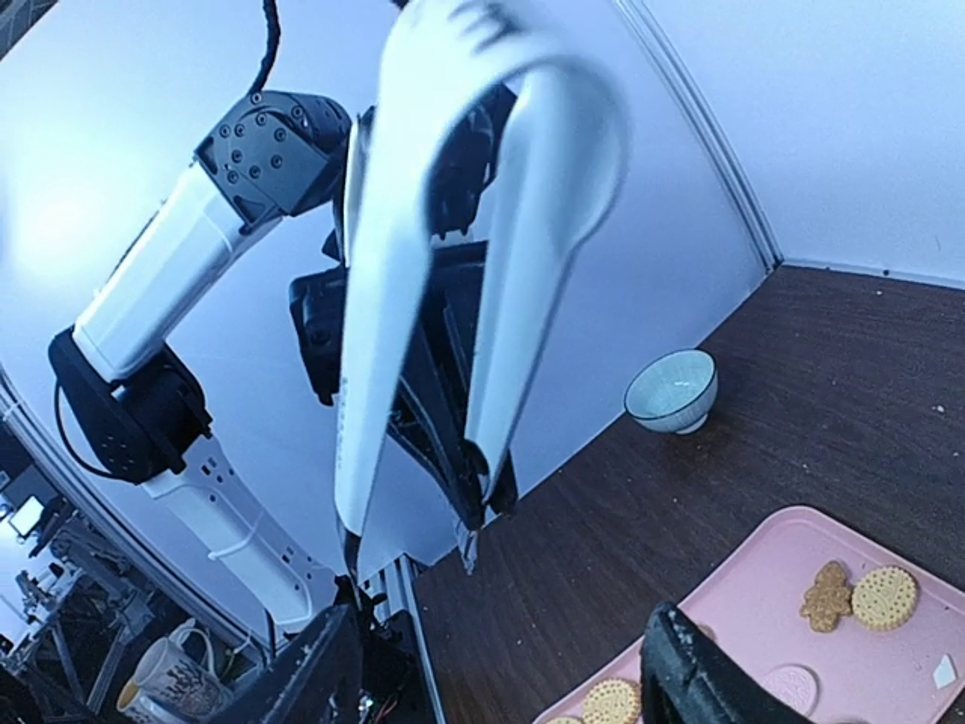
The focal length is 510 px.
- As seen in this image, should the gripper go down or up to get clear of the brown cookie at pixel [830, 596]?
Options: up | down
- up
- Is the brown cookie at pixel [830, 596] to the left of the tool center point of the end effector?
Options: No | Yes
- No
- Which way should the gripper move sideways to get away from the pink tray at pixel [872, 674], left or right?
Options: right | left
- left
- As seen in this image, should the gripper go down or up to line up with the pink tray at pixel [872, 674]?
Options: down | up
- down
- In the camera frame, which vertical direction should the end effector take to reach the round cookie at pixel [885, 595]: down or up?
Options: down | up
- down
